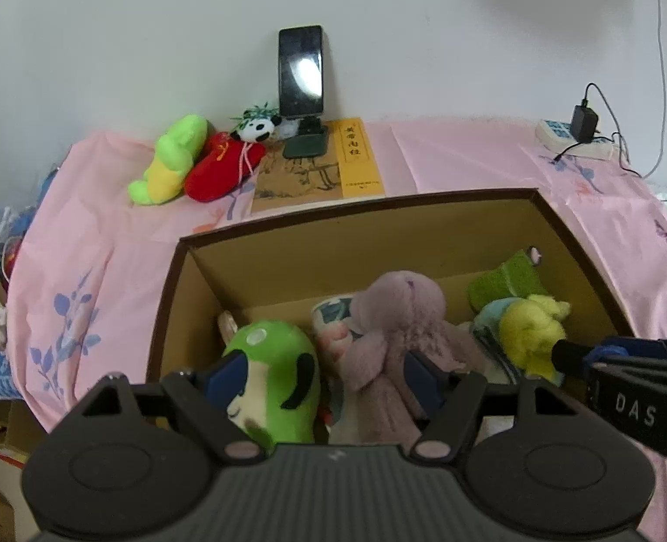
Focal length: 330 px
The scene depth at the small panda plush at <259, 128> is 0.465 m.
The green-and-cream plush animal at <277, 379> has a depth from the camera of 0.193 m.
The distance of the yellow-edged book at <325, 174> from the brown cardboard box at <560, 231> is about 0.320 m.
